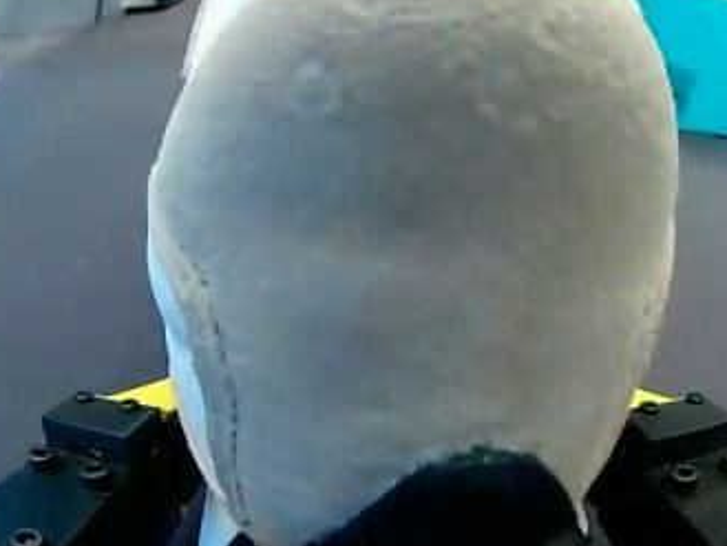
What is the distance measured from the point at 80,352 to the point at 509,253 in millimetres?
155

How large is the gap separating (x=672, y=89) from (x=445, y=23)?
0.41m

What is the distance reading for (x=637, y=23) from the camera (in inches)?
1.73

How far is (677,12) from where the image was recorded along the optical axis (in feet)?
0.91

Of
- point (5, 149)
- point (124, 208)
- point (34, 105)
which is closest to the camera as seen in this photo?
point (124, 208)

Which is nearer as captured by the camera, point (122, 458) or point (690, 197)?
point (122, 458)

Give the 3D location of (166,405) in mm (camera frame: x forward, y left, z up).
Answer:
(90, 42, -29)

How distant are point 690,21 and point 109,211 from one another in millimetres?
451

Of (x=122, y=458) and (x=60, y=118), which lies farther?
(x=60, y=118)

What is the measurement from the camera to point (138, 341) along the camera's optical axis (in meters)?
0.15

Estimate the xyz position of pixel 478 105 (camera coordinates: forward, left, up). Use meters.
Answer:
(0.043, -0.011, 0.017)

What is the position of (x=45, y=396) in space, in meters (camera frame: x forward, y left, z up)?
(0.127, 0.107, -0.046)

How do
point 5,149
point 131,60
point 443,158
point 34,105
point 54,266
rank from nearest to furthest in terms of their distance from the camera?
1. point 443,158
2. point 54,266
3. point 5,149
4. point 34,105
5. point 131,60

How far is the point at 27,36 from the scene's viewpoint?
60.4cm

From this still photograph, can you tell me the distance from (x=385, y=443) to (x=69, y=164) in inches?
10.92

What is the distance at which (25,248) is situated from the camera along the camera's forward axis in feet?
0.59

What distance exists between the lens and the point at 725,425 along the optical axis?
63mm

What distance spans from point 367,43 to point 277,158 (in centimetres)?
1.5

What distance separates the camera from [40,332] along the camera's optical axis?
0.15 meters

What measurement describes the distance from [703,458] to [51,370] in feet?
0.60

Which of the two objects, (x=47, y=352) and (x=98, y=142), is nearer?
(x=47, y=352)

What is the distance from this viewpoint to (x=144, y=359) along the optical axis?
0.481ft

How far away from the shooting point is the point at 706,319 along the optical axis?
6.72 inches
